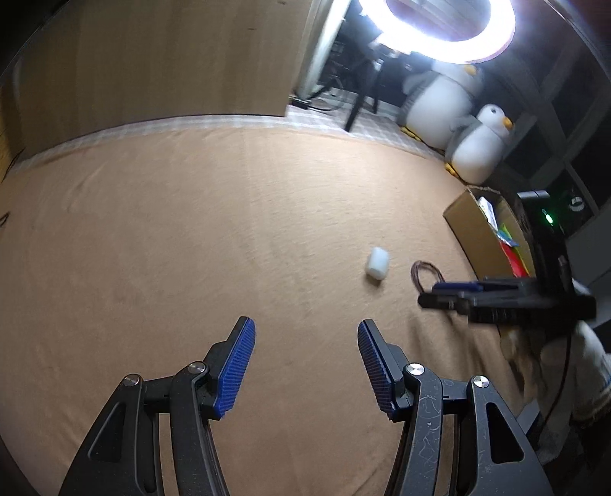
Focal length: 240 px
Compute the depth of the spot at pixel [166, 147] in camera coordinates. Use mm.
266 mm
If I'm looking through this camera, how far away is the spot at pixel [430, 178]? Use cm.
41.4 cm
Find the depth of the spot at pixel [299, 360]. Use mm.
188 mm
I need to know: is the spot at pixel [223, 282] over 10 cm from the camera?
Yes
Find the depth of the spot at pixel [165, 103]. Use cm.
28.4 cm
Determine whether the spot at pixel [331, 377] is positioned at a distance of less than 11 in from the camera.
Yes
